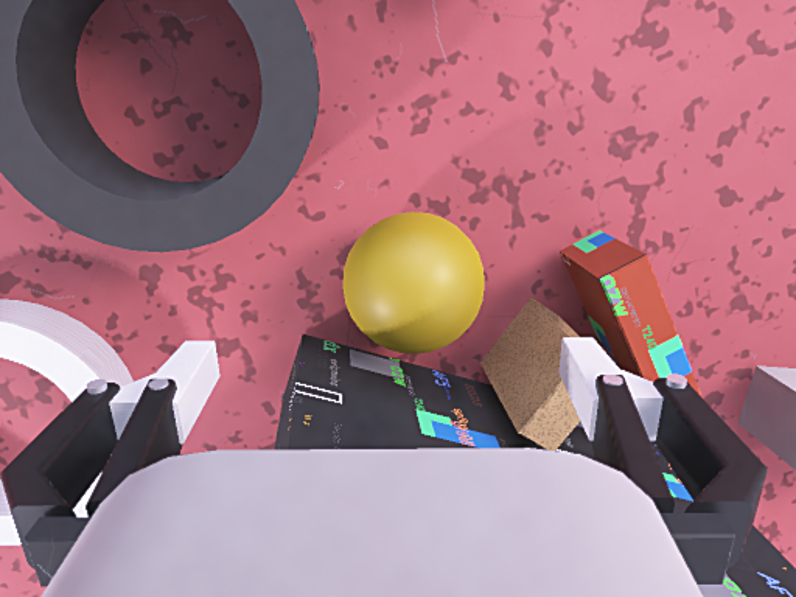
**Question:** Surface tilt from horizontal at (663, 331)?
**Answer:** Around 0°.

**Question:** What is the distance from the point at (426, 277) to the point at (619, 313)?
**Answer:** Around 3.2 inches.

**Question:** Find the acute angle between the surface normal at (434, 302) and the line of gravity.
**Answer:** Around 9°.

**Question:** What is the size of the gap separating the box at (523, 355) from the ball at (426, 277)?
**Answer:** Around 1.1 inches.

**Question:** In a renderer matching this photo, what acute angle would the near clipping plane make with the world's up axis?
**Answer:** Around 71°.

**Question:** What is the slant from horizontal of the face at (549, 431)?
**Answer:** Around 0°.

